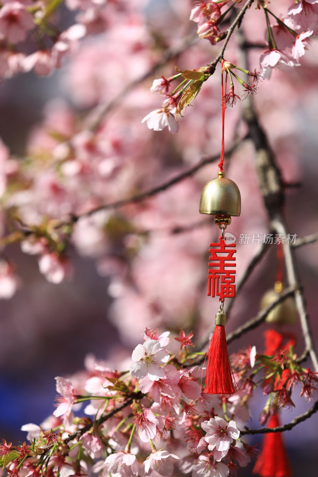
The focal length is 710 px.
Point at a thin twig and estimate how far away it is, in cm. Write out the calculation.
Position in the image: (159, 188)
Edges: (71, 221), (244, 138)
Apparent size = √((244 - 71)² + (221 - 138)²) = 192 px
Physical size ≈ 21.0 cm
Depth = focal length · physical size / apparent size = 710 · 21.0 / 192 = 77.7 cm
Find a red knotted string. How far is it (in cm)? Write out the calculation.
Position in the image: (224, 115)
Edges: (221, 170), (224, 61)
Apparent size = √((224 - 221)² + (170 - 61)²) = 109 px
Physical size ≈ 9.2 cm
Depth = focal length · physical size / apparent size = 710 · 9.2 / 109 = 59.9 cm
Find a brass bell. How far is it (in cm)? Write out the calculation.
Position in the image: (280, 309)
Edges: (269, 290), (289, 324)
Apparent size = √((289 - 269)² + (324 - 290)²) = 39 px
Physical size ≈ 4.2 cm
Depth = focal length · physical size / apparent size = 710 · 4.2 / 39 = 76.5 cm
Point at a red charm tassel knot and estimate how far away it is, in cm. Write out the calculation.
Position in the image: (219, 361)
Edges: (219, 310), (219, 393)
Apparent size = 393 - 310 = 83 px
Physical size ≈ 6.9 cm
Depth = focal length · physical size / apparent size = 710 · 6.9 / 83 = 59.0 cm
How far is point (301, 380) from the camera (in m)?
0.606
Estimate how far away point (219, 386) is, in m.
0.578
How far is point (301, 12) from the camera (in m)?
0.607
